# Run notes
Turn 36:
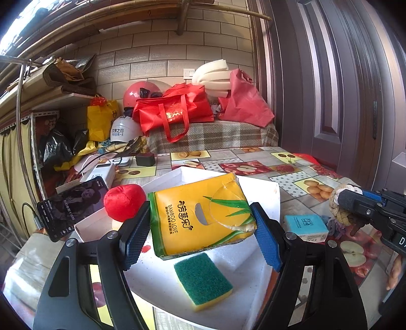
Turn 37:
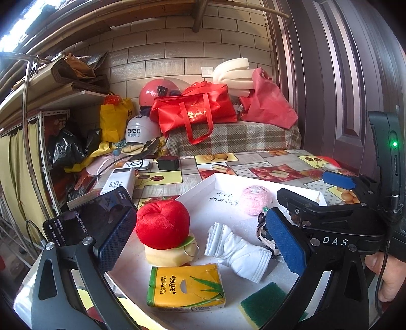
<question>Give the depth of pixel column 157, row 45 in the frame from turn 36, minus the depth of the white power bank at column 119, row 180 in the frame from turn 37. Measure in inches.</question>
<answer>21.1 in</answer>
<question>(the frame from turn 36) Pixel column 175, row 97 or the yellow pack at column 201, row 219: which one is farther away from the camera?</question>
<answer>Pixel column 175, row 97</answer>
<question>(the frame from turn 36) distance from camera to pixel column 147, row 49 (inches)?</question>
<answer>34.3 in</answer>
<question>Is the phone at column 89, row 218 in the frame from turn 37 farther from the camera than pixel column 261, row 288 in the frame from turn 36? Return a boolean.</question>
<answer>True</answer>
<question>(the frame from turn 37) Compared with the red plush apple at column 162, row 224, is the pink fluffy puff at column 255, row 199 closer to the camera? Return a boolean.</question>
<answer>False</answer>
